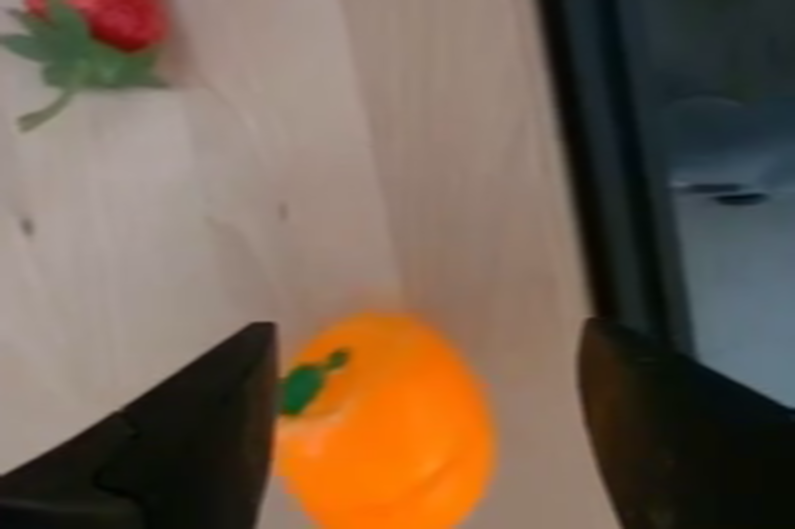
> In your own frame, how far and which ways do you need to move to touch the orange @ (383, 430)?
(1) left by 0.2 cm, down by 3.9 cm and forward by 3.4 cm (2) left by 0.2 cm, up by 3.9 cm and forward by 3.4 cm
(1) left by 0.2 cm, down by 3.9 cm and forward by 3.4 cm
